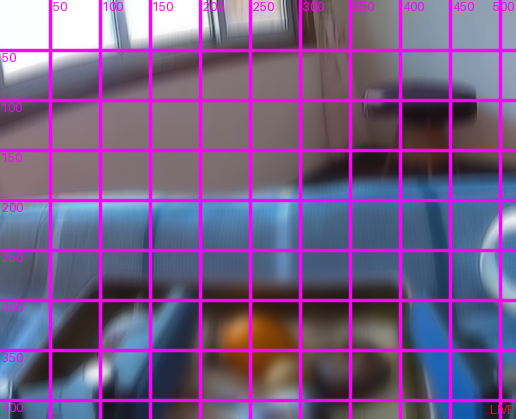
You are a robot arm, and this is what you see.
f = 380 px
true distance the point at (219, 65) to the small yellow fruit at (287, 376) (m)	1.65
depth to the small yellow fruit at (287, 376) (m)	0.17
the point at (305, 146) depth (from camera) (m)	2.20
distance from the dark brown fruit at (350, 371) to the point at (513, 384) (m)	0.12
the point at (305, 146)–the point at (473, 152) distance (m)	1.07
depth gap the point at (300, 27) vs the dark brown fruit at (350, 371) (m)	1.85
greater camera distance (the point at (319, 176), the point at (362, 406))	point at (319, 176)
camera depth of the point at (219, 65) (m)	1.63
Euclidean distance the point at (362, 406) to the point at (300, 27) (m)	2.20
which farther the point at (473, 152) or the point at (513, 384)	point at (473, 152)
